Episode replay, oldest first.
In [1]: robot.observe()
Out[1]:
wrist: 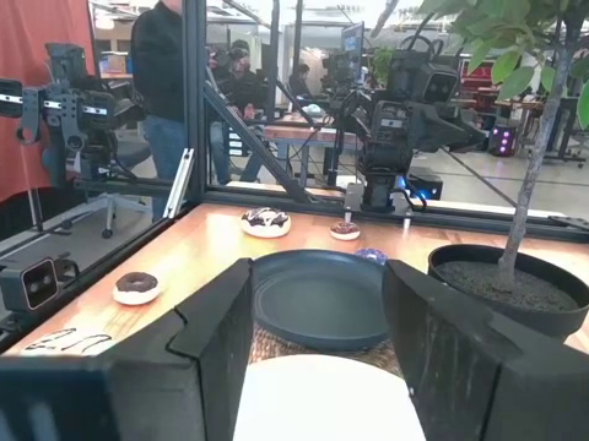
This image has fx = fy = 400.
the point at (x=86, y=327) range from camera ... 0.40 m
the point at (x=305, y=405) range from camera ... 0.31 m
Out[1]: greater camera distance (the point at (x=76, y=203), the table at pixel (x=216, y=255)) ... the point at (x=76, y=203)
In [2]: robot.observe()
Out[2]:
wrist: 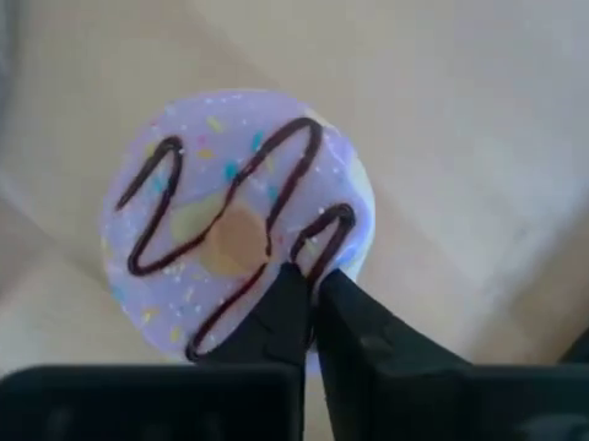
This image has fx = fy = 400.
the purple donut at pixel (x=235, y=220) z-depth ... 0.12 m
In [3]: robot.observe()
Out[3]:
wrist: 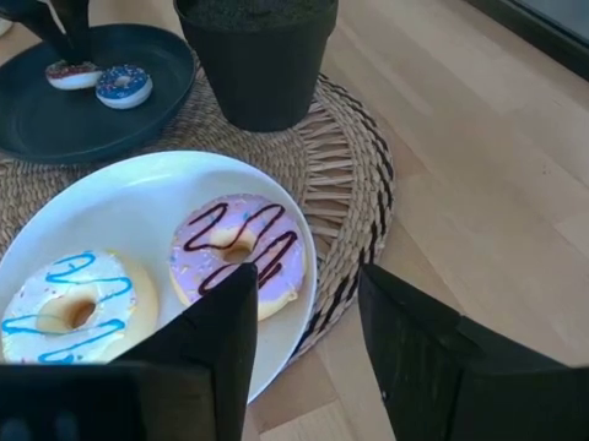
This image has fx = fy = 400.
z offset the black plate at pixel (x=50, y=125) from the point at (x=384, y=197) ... 0.05 m
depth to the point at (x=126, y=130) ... 0.33 m
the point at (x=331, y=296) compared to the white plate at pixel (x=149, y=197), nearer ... the point at (x=331, y=296)
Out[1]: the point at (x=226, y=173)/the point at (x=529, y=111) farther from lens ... the point at (x=529, y=111)
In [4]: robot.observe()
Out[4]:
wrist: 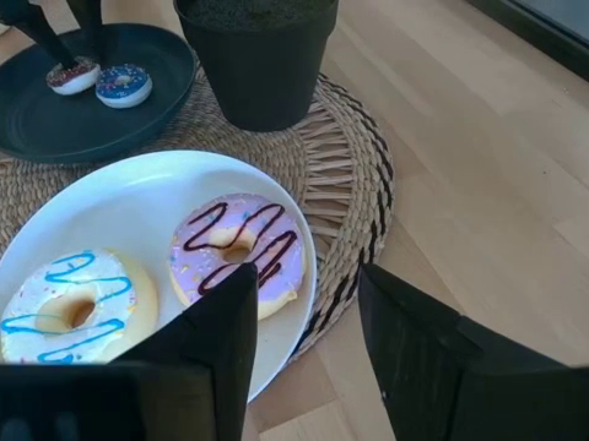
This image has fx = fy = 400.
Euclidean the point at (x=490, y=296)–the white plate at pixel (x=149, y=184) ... 0.24 m
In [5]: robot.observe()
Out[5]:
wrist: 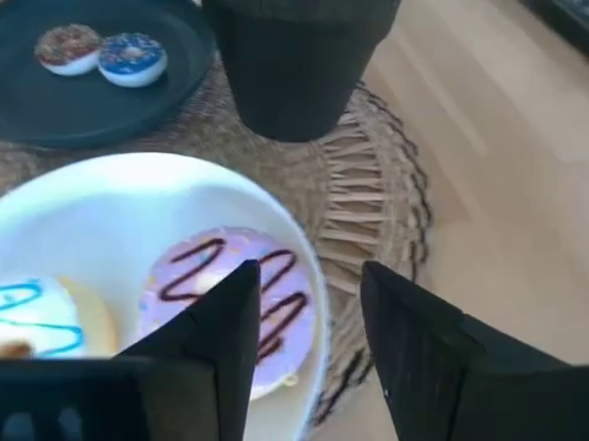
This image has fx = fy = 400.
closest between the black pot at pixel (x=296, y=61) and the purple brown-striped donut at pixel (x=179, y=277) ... the purple brown-striped donut
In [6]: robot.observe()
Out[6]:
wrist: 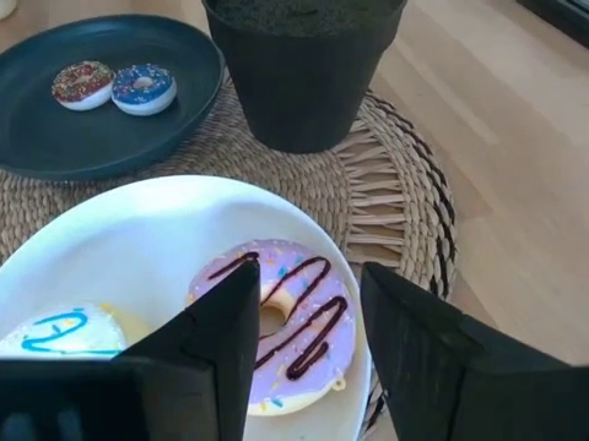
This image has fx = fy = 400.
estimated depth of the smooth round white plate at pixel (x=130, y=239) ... 0.24 m
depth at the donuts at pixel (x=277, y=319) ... 0.19 m
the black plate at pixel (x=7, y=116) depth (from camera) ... 0.29 m
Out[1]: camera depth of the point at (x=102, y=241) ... 2.51 m
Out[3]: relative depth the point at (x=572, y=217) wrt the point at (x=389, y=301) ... 0.20 m
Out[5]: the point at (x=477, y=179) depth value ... 0.28 m
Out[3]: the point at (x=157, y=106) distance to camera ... 0.35 m
